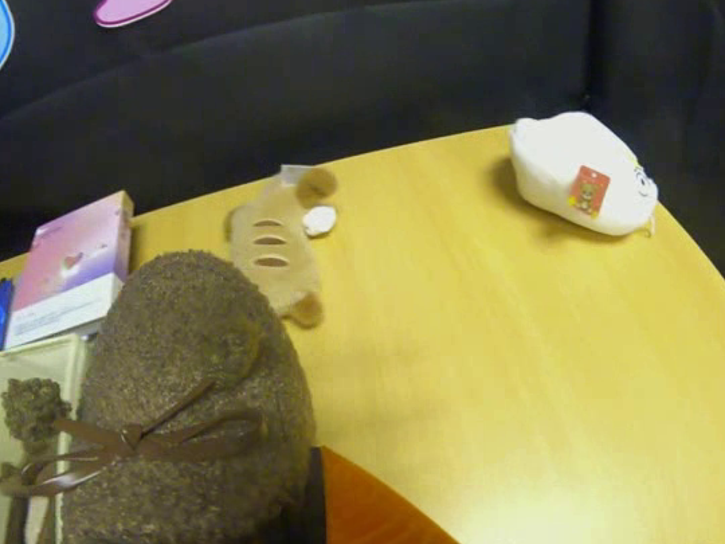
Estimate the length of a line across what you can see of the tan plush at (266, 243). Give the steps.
Physical size ≈ 9.7 cm
Endpoints: (228, 239), (312, 248)
Size in pixels = √((312 − 228)² + (248 − 239)²) = 84 px
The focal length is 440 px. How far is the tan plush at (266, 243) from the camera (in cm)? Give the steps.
Depth = focal length × physical size / size in pixels = 440 × 9.7 / 84 = 50.8 cm
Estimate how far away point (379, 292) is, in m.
0.473
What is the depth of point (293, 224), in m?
0.493
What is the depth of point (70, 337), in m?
0.307
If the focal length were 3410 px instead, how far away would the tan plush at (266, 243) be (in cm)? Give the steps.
Depth = focal length × physical size / size in pixels = 3410 × 9.7 / 84 = 393.8 cm
